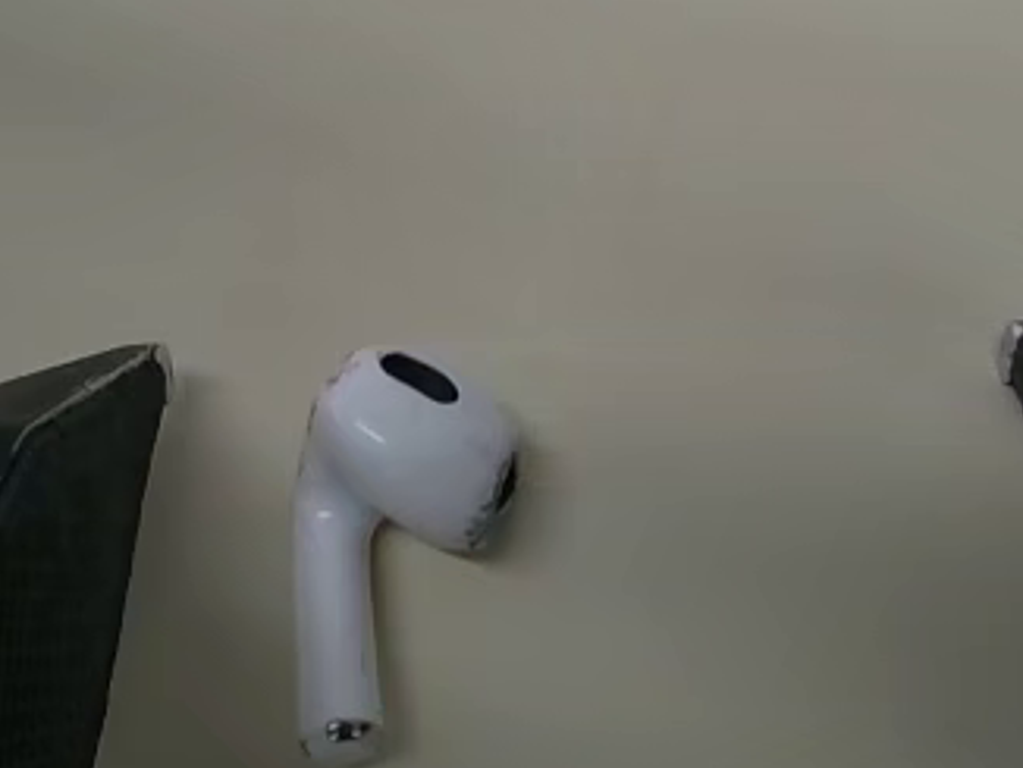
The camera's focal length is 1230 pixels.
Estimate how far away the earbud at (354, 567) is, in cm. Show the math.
True size ≈ 2.5 cm
Edge pixels: (299, 678), (450, 375)
Size in pixels = √((450 - 299)² + (678 - 375)²) = 339 px
Distance from the camera = focal length · true size / size in pixels = 1230 · 2.5 / 339 = 9.1 cm
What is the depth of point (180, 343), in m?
0.105
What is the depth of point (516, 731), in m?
0.090
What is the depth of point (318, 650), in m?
0.090
